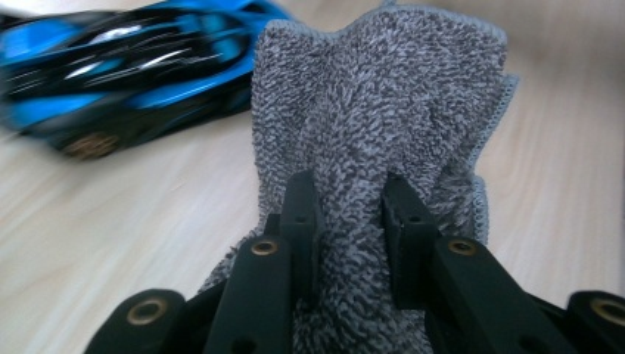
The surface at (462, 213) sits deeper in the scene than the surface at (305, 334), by 0.020 meters.
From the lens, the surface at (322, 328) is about 0.076 meters away.
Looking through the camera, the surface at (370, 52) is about 0.095 meters away.
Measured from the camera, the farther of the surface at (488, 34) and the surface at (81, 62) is the surface at (81, 62).
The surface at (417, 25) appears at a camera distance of 0.094 meters.
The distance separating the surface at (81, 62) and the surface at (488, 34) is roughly 0.160 meters.
